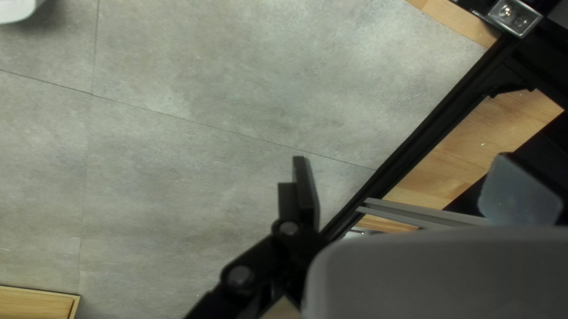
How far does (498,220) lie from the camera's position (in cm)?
14.1

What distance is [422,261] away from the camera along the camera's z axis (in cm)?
7.5

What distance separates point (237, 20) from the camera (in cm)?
24.0

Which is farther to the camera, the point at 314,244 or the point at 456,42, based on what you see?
the point at 456,42

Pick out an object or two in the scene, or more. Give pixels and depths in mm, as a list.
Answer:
- table (37, 304): 475 mm

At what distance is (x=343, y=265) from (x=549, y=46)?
0.274m

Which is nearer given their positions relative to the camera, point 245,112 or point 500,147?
point 245,112

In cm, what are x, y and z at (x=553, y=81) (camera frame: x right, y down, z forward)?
(19.9, -5.9, 23.3)

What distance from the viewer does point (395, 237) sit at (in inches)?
3.23

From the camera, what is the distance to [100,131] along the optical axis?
295mm

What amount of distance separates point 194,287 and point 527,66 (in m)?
0.529

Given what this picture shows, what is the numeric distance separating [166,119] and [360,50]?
0.601ft

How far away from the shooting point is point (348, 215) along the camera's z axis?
1.379 ft

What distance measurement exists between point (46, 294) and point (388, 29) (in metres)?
0.578

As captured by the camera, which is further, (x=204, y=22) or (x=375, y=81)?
(x=375, y=81)

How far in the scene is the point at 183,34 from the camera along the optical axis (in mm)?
242

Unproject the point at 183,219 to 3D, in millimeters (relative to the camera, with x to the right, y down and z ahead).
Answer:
(-125, 74, 404)

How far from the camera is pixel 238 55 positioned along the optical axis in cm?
26.0
